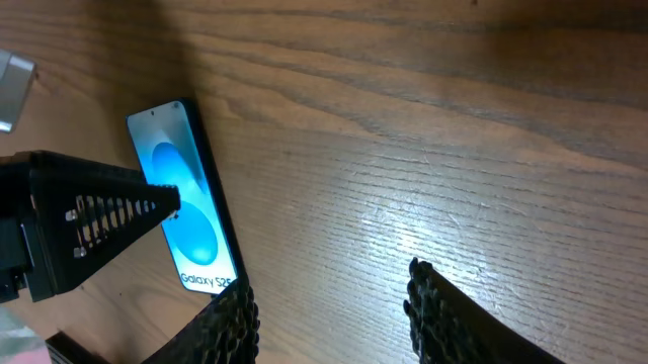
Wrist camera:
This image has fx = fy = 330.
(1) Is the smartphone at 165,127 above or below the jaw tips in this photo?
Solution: above
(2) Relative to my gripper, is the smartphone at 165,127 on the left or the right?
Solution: left
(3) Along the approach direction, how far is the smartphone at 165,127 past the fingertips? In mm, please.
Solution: approx. 162 mm
